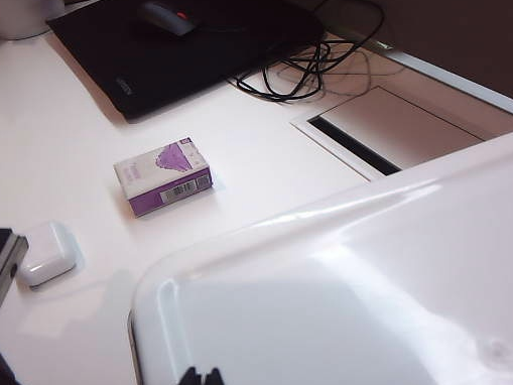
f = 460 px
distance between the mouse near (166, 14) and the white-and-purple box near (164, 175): 0.313 meters
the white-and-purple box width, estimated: 0.075 meters
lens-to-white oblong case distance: 0.360 meters
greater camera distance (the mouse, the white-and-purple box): the mouse
